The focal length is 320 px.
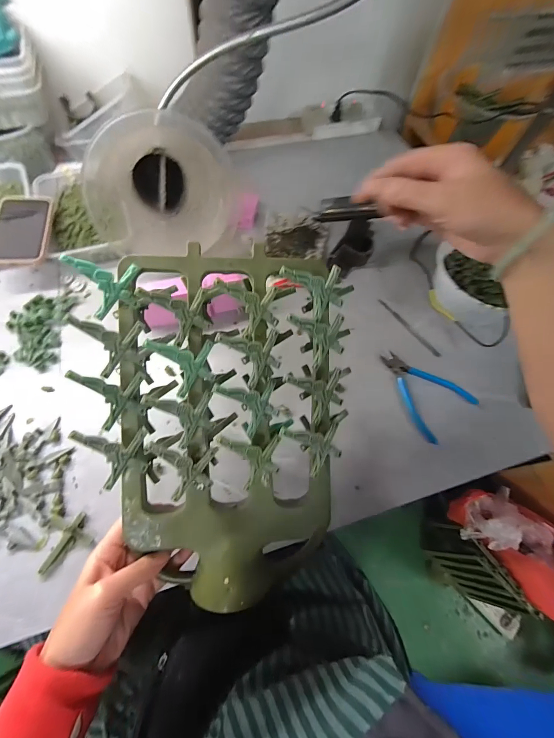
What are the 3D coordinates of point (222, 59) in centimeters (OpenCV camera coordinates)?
(-8.6, -49.1, 50.4)

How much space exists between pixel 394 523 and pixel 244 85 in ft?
4.076

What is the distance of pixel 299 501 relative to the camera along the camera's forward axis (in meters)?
0.328

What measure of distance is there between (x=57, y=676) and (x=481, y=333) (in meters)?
0.659

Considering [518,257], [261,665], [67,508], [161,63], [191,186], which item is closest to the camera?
[518,257]

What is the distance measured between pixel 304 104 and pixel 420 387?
76.0cm

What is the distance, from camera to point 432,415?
470mm

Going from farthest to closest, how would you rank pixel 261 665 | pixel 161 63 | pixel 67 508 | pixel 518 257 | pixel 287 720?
pixel 161 63, pixel 67 508, pixel 261 665, pixel 287 720, pixel 518 257

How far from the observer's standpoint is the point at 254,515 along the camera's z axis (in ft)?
1.043

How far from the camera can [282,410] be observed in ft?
1.496

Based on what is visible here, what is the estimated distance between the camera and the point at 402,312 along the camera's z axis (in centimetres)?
55.0

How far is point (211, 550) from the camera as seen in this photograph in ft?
0.995

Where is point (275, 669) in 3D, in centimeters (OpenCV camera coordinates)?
(-0.1, 32.2, 34.1)

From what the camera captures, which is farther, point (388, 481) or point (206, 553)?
point (388, 481)

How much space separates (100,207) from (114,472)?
0.389 m

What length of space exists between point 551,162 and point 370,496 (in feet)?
2.949

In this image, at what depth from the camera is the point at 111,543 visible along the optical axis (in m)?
0.307

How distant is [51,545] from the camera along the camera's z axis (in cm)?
38.0

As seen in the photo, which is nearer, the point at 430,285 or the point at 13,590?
the point at 13,590

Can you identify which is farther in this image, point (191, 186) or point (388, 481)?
point (191, 186)

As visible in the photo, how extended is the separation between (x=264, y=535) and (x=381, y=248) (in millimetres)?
559

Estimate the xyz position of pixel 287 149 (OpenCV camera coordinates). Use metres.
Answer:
(0.025, -0.544, 0.787)

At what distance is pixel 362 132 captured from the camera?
2.497ft
